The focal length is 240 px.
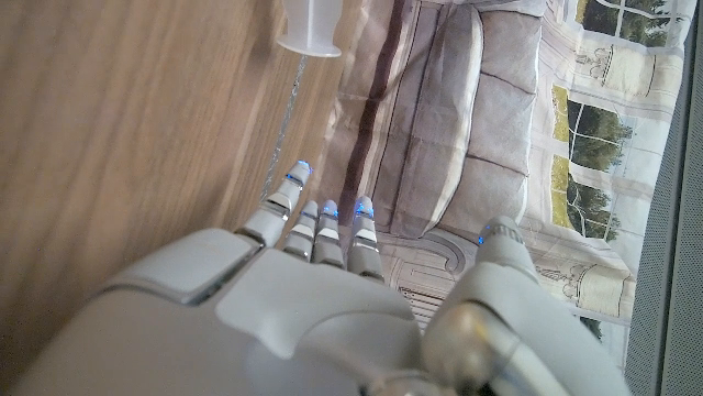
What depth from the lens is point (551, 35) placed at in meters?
0.613

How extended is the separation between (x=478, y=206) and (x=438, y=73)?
0.288 m

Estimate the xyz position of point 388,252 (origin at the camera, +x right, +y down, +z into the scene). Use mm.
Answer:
(71, 93, 540)

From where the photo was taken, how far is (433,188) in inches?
19.90

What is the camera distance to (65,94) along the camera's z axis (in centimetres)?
8.3

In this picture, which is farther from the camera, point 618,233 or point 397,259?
point 618,233

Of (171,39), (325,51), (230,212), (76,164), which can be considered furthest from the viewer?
(230,212)

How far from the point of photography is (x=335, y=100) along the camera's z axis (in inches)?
23.06

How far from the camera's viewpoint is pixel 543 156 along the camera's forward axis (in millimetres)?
545

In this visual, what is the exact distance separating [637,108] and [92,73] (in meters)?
0.993

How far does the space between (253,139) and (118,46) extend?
130mm

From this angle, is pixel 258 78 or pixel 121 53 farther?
pixel 258 78

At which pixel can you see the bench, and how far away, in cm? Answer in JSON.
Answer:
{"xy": [121, 131], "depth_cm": 10.6}

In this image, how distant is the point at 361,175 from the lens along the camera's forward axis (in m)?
0.528

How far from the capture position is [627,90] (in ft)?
2.075

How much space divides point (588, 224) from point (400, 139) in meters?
0.501

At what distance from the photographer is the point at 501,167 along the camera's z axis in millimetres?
514

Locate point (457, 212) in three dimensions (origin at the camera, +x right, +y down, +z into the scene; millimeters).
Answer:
(213, 12, 513)
